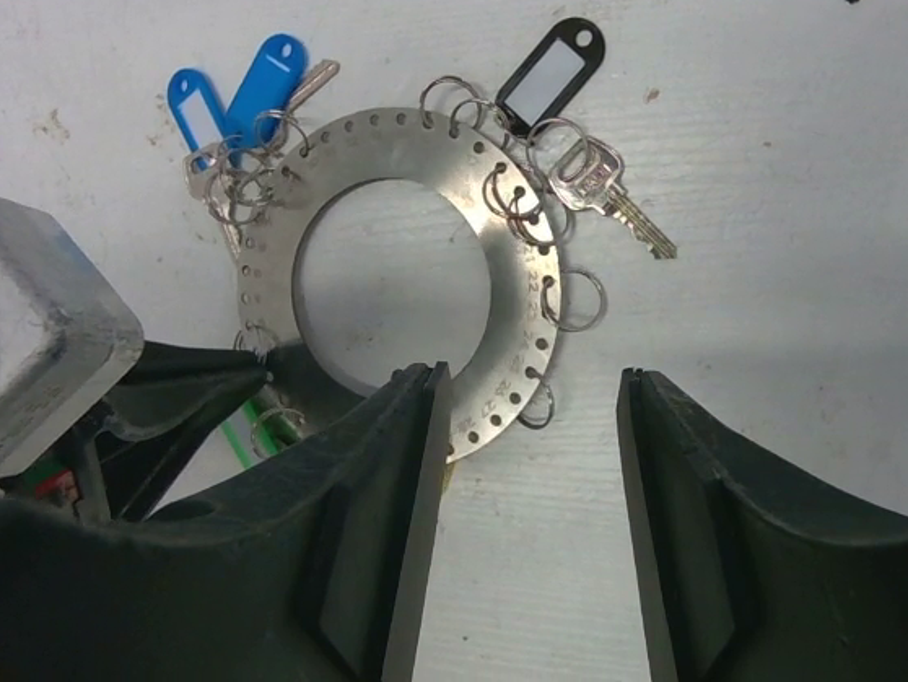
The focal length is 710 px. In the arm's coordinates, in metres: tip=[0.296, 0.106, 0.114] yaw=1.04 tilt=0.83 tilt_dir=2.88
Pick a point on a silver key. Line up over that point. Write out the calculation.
Silver key: pixel (586, 173)
Going straight down, the gripper lands at: (621, 318)
Offset right in the picture ≈ -0.013 m
Offset up in the picture ≈ 0.052 m
Picture right, in the arm's axes = (cos(yaw), sin(yaw)) = (cos(1.04), sin(1.04)) = (0.506, 0.862)
Picture up, in the arm's axes = (-sin(yaw), cos(yaw)) = (-0.862, 0.506)
Move = offset right × picture right + offset up × picture up = -0.013 × (0.506, 0.862) + 0.052 × (-0.862, 0.506) = (-0.051, 0.015) m
Target = tip + move = (0.296, 0.106) + (-0.051, 0.015) = (0.245, 0.121) m
Distance to move = √((-0.051)² + 0.015²) = 0.053 m
Lined up to begin with (within 0.02 m)? 0.053 ≥ 0.02, so no
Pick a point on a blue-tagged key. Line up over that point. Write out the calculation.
Blue-tagged key: pixel (274, 75)
Going straight down, the gripper lands at: (621, 318)
Offset right in the picture ≈ -0.139 m
Offset up in the picture ≈ 0.093 m
Picture right, in the arm's axes = (cos(yaw), sin(yaw)) = (cos(1.04), sin(1.04)) = (0.506, 0.862)
Picture up, in the arm's axes = (-sin(yaw), cos(yaw)) = (-0.862, 0.506)
Move = offset right × picture right + offset up × picture up = -0.139 × (0.506, 0.862) + 0.093 × (-0.862, 0.506) = (-0.151, -0.073) m
Target = tip + move = (0.296, 0.106) + (-0.151, -0.073) = (0.145, 0.033) m
Distance to move = √((-0.151)² + (-0.073)²) = 0.168 m
Lined up to begin with (within 0.02 m)? 0.168 ≥ 0.02, so no
